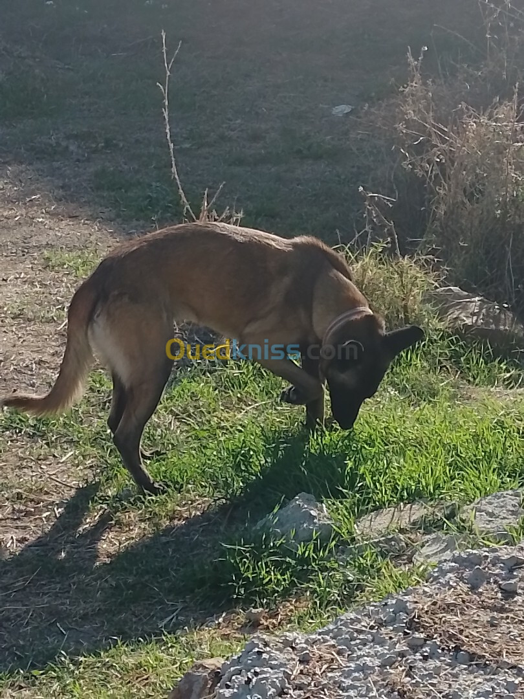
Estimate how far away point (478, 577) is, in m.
2.998
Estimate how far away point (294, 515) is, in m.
3.885
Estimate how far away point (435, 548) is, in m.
3.547
